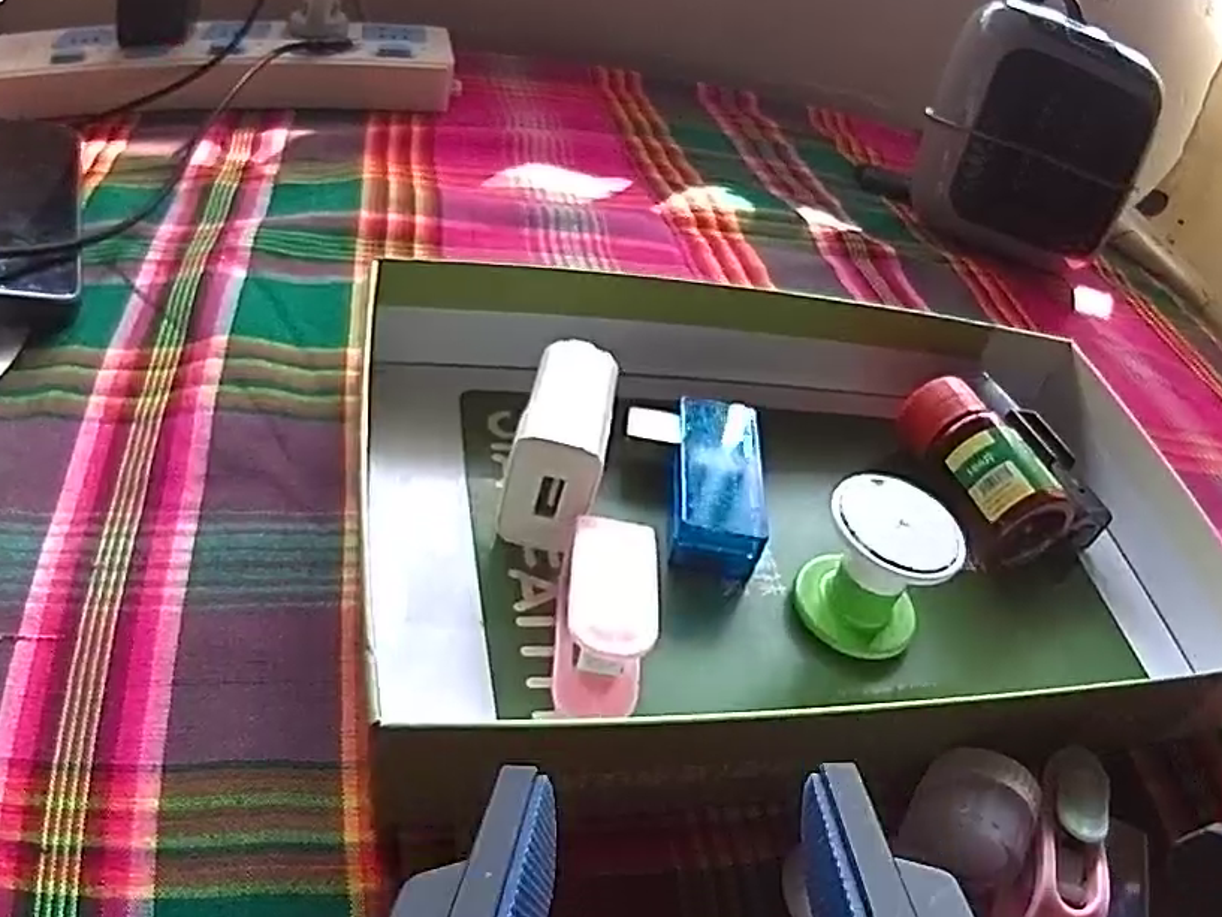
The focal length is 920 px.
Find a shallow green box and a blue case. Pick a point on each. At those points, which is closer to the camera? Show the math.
Shallow green box: pixel (750, 723), depth ~ 15.9 cm
Blue case: pixel (717, 483), depth ~ 23.0 cm
Comparison: 15.9 < 23.0
Closer: shallow green box
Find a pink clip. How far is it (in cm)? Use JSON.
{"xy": [612, 621], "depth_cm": 17.8}
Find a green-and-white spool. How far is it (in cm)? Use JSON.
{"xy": [875, 564], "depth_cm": 20.0}
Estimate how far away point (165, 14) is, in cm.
34.0
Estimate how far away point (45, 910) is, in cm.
13.0
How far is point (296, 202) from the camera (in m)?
0.31
